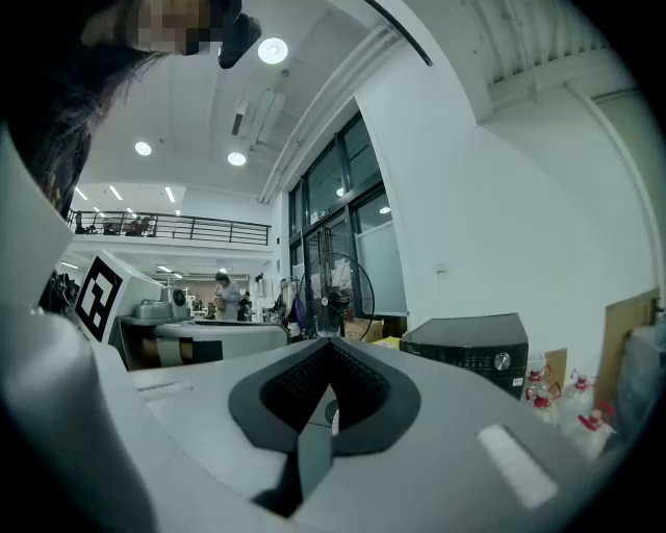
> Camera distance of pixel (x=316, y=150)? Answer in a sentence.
In this image, the depth of pixel (x=316, y=150) is roughly 3.45 m.
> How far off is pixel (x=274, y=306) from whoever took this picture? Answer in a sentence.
Pixel (x=274, y=306) sits 4.12 m from the camera.
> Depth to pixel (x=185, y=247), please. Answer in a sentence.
In this image, the depth of pixel (x=185, y=247) is roughly 3.63 m.
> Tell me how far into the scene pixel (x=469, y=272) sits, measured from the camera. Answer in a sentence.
Measured from the camera, pixel (x=469, y=272) is 1.00 m away.
